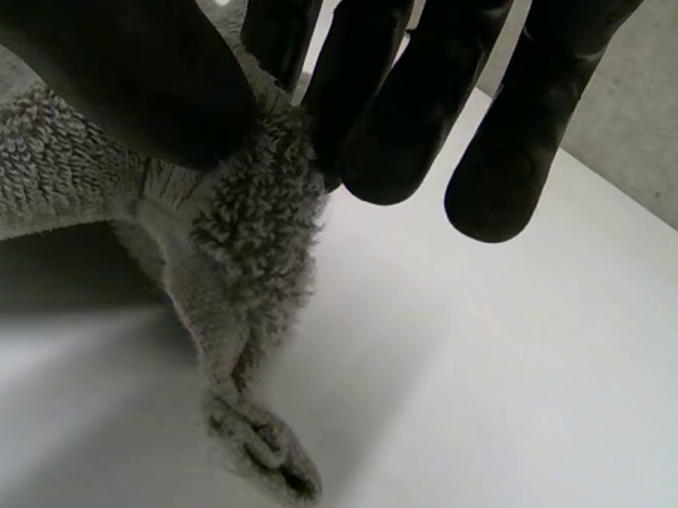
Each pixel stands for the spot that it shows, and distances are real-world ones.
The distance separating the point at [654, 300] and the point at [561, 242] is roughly 9cm.
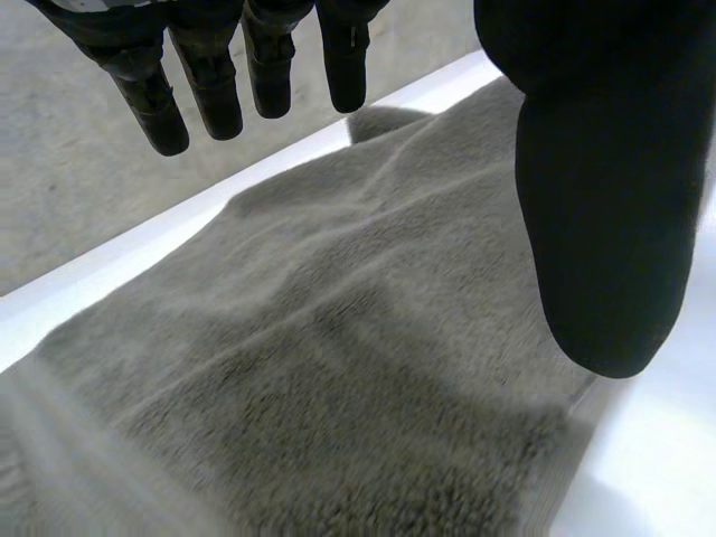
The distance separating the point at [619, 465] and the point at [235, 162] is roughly 68cm.
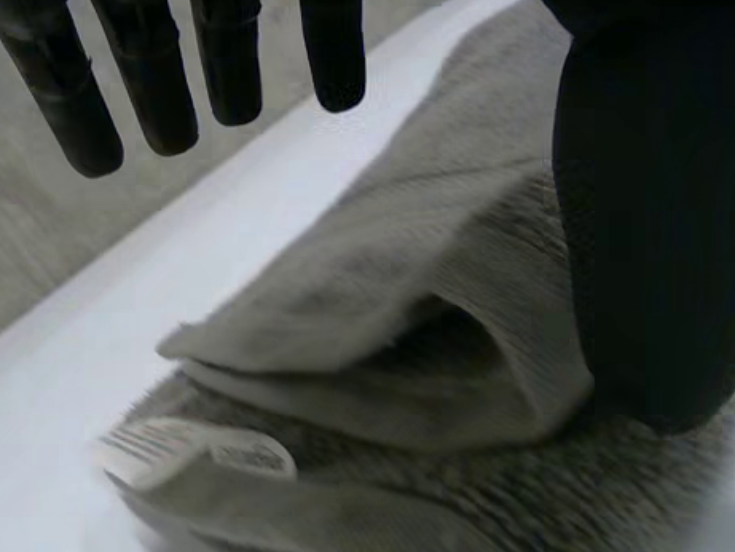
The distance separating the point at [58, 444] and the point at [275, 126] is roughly 49cm.
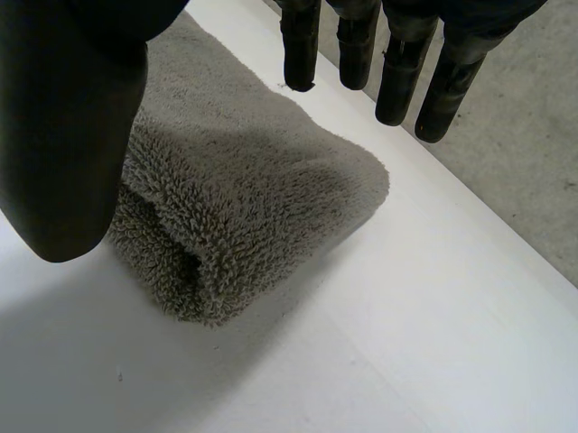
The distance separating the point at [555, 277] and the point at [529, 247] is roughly 6cm.
